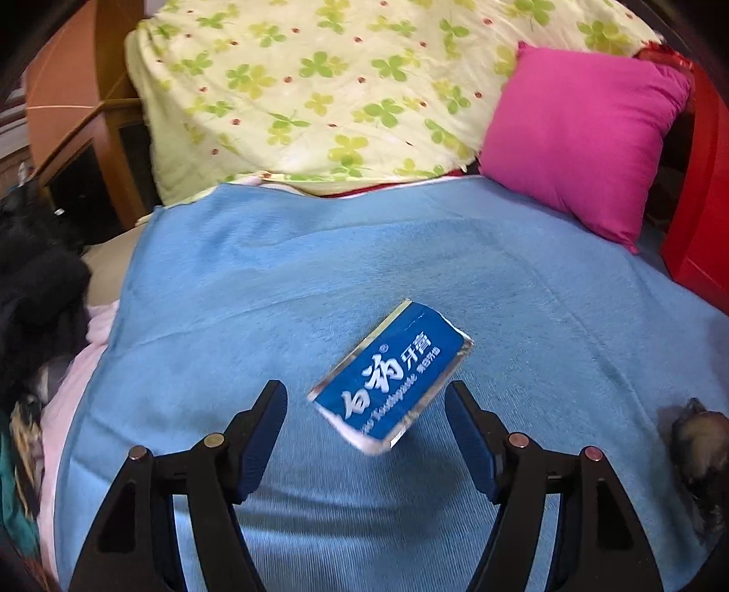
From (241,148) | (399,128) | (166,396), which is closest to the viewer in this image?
(166,396)

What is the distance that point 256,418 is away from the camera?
9.1cm

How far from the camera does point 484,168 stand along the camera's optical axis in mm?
474

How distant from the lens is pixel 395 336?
0.157 meters

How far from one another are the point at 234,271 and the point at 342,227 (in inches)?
6.20

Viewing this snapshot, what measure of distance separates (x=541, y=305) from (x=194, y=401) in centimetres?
29.8

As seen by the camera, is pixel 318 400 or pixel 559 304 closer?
pixel 318 400

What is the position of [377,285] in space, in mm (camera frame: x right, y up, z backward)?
(15, 23, -258)

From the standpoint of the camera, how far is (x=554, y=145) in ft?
0.928

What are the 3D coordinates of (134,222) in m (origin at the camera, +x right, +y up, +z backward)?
(-0.613, 0.241, -0.537)

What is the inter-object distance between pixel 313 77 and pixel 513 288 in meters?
0.723

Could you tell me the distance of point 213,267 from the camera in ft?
1.117

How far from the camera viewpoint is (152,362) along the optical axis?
22.6cm

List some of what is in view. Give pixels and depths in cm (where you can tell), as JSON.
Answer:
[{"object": "pink pillow", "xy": [583, 137]}, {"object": "blue toothpaste box", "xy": [391, 375], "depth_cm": 14.3}, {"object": "green floral quilt", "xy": [346, 87], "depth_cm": 56.1}, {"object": "blue blanket", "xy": [319, 255], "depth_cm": 32.1}, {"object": "red paper bag", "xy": [702, 191]}]

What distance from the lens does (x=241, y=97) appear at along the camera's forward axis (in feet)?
1.665

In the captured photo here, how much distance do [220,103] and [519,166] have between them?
682mm

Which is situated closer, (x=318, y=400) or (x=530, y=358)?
(x=318, y=400)

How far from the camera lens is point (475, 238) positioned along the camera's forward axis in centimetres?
29.5
